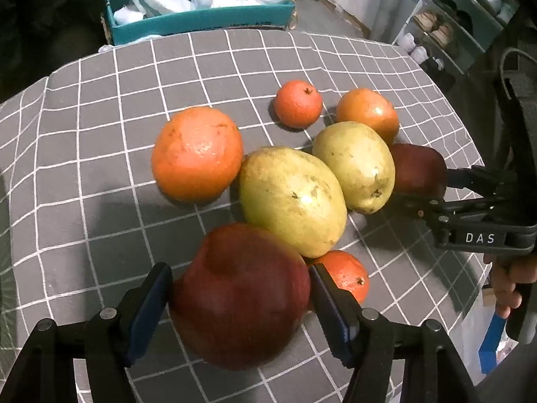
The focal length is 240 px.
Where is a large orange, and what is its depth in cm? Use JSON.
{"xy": [197, 152], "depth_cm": 12.5}
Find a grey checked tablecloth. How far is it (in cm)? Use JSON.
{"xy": [91, 158], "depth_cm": 15.9}
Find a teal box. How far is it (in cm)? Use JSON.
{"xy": [200, 18], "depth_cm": 30.5}
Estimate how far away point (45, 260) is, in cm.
11.9
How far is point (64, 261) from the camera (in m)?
0.124
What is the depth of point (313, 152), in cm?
17.6
